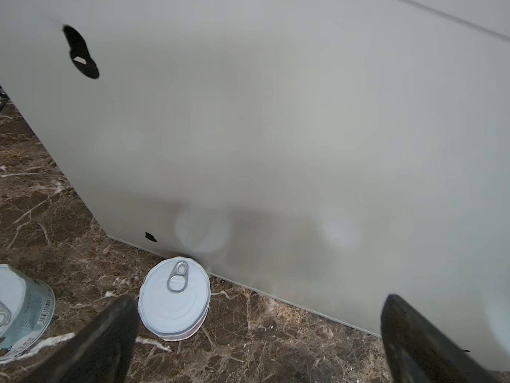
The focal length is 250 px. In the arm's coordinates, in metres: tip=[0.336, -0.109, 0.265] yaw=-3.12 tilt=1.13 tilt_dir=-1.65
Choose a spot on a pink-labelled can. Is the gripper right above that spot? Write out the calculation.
Pink-labelled can: at (175, 300)
Going straight down, the gripper lands at: (213, 354)
Gap right in the picture ≈ -0.049 m
Gap up in the picture ≈ 0.041 m
Picture right, in the arm's axes = (cos(yaw), sin(yaw)) = (cos(-3.12), sin(-3.12)) = (-1.000, -0.022)
Picture up, in the arm's axes = (-sin(yaw), cos(yaw)) = (0.022, -1.000)
Move = gap right · picture right + gap up · picture up = -0.049 · (-1.000, -0.022) + 0.041 · (0.022, -1.000) = (0.050, -0.040) m
New position = tip + move = (0.336, -0.109) + (0.050, -0.040) = (0.386, -0.149) m
Distance to move = √(0.050² + (-0.040)²) = 0.064 m
Lined up (within 0.02 m)? 0.064 ≥ 0.02, so no
